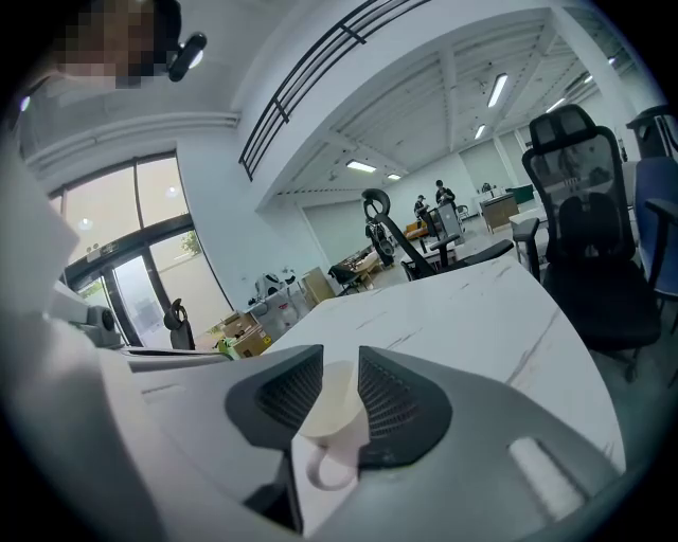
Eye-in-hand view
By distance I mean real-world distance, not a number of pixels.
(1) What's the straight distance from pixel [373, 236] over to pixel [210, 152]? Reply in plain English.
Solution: A straight line from pixel [373, 236] to pixel [210, 152] would be 4.23 m long.
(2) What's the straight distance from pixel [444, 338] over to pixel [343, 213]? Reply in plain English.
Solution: A straight line from pixel [444, 338] to pixel [343, 213] would be 5.09 m long.
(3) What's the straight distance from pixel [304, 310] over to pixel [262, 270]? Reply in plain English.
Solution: A straight line from pixel [304, 310] to pixel [262, 270] would be 1.08 m long.
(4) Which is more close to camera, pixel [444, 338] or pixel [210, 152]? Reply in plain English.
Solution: Pixel [444, 338] and pixel [210, 152] differ in depth, and the closer of them is pixel [444, 338].
